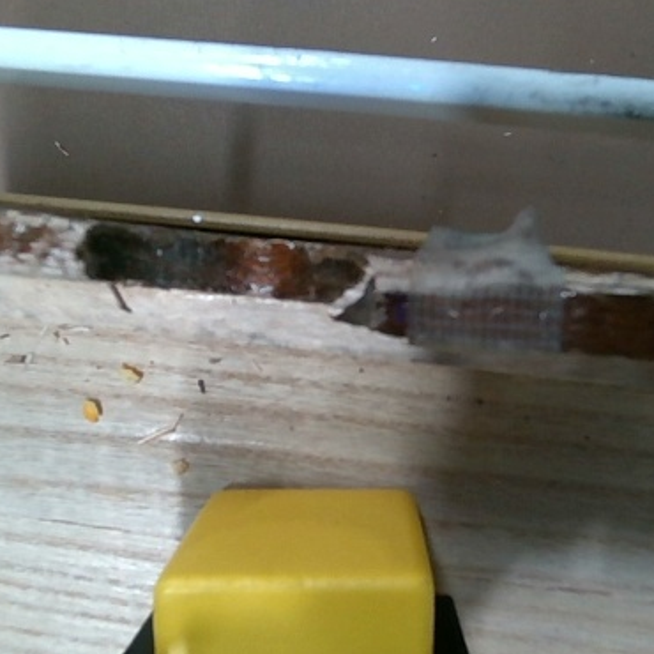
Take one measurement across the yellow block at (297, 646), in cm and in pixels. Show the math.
True span ≈ 5.2 cm
Opposite edges: (156, 646), (432, 646)
Span in the image = 432 - 156 = 276 px
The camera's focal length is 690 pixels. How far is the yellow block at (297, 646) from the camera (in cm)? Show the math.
Depth = focal length × true span / span in the image = 690 × 5.2 / 276 = 13.0 cm
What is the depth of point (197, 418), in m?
0.17
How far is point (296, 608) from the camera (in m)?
0.13
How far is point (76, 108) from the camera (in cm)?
26.9
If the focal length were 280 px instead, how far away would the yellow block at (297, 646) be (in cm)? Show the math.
Depth = focal length × true span / span in the image = 280 × 5.2 / 276 = 5.3 cm
